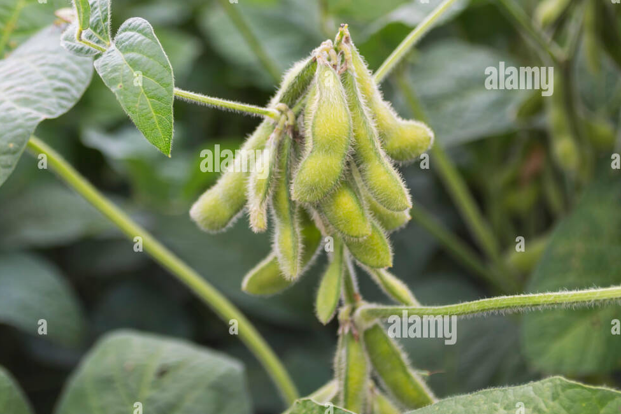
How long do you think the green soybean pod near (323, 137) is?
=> about 1.5 inches
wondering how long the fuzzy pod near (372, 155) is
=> about 1.7 inches
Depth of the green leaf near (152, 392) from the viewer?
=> about 18.0 inches
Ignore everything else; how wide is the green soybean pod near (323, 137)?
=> about 0.5 inches
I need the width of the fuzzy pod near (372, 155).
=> about 0.4 inches
